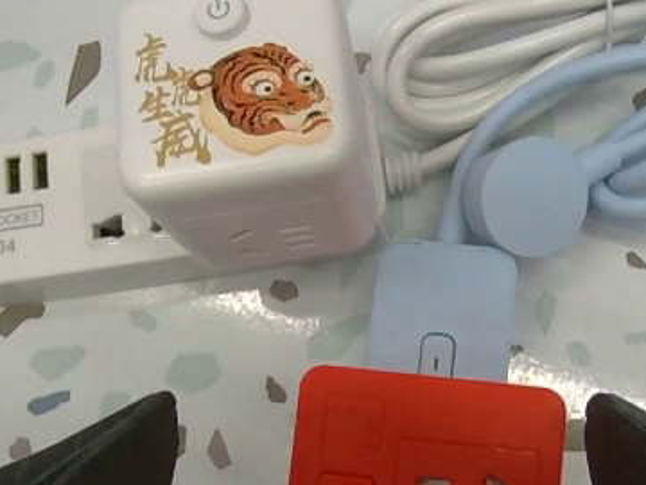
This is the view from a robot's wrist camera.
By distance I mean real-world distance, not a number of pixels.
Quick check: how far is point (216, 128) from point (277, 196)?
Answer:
around 0.8 inches
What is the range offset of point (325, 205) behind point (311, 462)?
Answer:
around 1.2 inches
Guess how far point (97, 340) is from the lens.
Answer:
around 10.2 inches
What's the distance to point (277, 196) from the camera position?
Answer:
around 6.8 inches
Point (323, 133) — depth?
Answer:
around 6.5 inches
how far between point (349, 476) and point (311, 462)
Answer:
around 0.4 inches
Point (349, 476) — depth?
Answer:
around 5.8 inches
